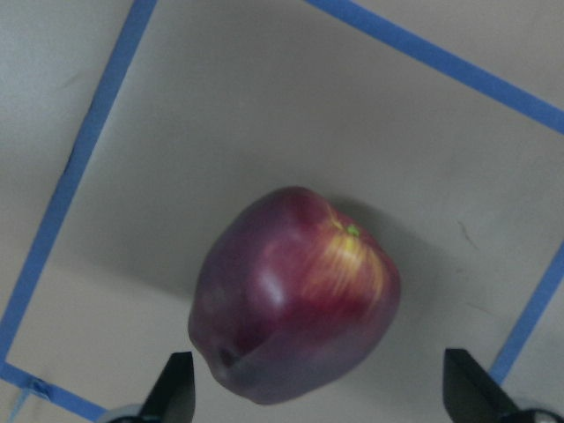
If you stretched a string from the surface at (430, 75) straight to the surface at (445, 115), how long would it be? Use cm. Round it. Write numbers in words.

Two centimetres

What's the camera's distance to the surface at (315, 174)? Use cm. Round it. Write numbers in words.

Twenty centimetres

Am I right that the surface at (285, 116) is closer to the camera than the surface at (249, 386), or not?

No

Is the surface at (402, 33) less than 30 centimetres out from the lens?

Yes

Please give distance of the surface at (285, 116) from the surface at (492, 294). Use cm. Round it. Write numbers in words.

Thirteen centimetres

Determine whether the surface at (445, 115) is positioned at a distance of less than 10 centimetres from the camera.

No

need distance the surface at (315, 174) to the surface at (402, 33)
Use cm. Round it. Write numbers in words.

Eight centimetres

